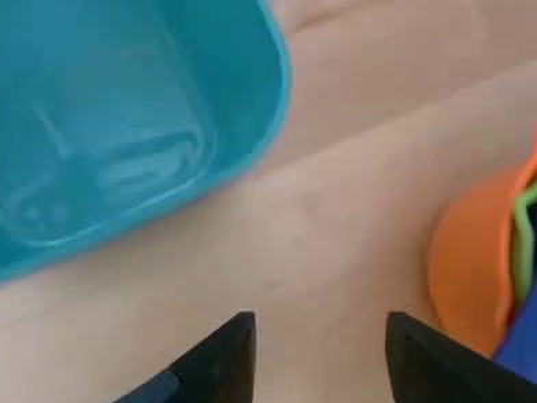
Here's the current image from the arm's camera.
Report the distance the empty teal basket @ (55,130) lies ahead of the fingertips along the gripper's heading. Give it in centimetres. 6.0
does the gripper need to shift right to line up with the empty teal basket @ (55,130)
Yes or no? No
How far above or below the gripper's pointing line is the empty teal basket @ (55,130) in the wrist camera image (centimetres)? up 4.3
